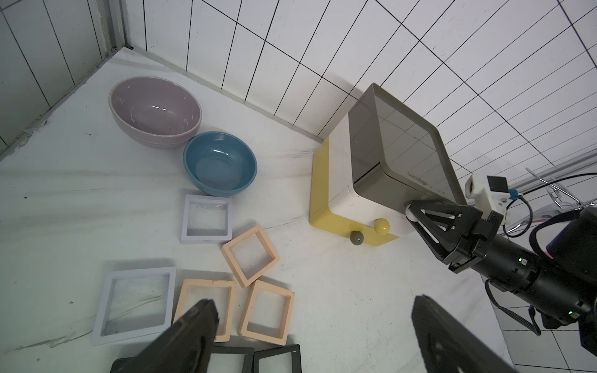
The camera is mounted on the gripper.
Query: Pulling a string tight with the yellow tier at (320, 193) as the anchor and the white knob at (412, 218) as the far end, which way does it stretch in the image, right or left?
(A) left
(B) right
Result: B
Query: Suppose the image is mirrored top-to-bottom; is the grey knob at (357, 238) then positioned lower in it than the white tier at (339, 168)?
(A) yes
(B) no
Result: B
